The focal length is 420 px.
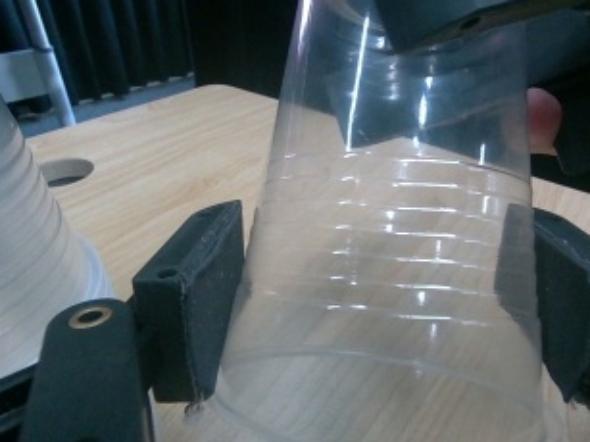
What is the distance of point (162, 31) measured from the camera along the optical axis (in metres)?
2.33

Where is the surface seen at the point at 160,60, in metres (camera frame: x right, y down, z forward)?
(-0.727, -0.878, 2.352)

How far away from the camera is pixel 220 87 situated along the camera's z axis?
1.780ft

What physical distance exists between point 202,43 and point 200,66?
7.2 cm

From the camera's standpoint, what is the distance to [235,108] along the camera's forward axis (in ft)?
1.59

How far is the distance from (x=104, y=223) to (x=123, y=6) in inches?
86.45

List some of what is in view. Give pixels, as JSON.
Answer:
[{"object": "clear plastic cup", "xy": [389, 277]}]

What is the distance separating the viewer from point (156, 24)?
2.25 meters

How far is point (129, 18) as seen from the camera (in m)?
2.13

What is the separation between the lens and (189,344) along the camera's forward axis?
75mm

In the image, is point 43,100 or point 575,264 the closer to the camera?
point 575,264

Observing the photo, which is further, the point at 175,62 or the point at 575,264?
the point at 175,62

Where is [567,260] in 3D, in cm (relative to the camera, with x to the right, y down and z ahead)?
(4.9, 0.7, 7.0)

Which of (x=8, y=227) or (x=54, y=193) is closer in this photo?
(x=8, y=227)

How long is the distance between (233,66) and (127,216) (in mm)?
1247

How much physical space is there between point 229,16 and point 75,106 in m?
1.15

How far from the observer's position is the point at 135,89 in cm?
230.2

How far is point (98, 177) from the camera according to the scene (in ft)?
1.15
